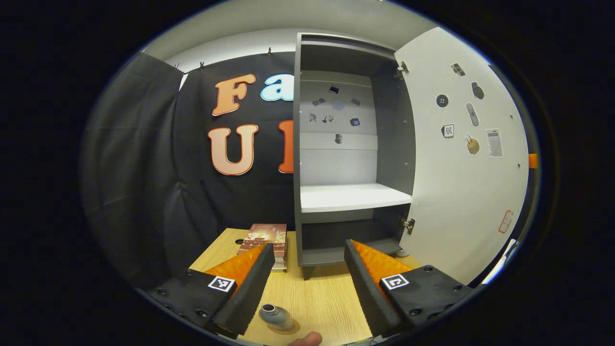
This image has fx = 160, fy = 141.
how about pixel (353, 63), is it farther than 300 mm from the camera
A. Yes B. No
A
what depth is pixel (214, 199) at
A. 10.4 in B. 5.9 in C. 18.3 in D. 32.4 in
D
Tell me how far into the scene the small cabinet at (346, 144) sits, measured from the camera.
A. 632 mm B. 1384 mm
A
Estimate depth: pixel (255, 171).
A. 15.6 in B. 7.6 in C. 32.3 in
C
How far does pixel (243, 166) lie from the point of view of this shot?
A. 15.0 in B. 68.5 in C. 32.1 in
C
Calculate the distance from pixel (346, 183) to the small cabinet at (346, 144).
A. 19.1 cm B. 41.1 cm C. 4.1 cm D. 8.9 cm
A
